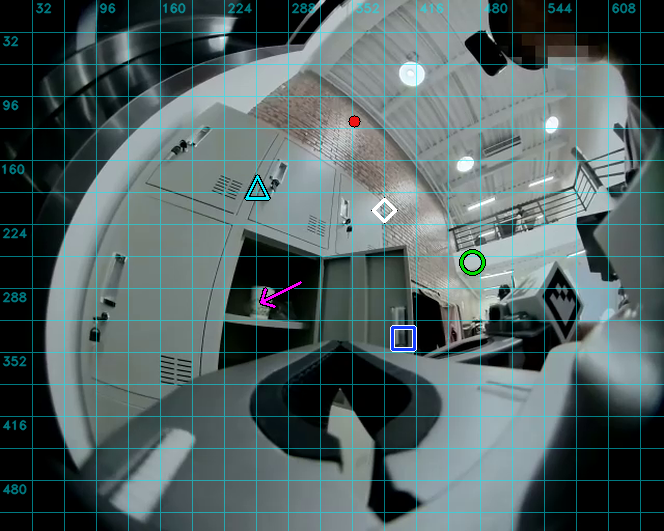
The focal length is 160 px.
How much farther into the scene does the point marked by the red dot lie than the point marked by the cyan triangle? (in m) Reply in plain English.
1.585 metres behind.
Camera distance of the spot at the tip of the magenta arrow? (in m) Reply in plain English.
It's 0.410 metres away.
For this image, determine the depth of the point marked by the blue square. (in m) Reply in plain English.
It's roughly 0.322 metres from the lens.
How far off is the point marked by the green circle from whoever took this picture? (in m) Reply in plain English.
Approximately 3.342 metres.
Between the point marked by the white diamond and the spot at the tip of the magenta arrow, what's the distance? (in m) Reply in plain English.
My estimate is 1.775 metres.
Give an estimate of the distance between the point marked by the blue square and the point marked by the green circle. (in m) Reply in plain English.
Around 4.661 metres, point to point.
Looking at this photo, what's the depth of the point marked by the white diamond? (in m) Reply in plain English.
It's roughly 1.789 metres from the lens.
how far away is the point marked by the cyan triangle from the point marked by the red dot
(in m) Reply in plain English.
Looks like 2.655 metres.
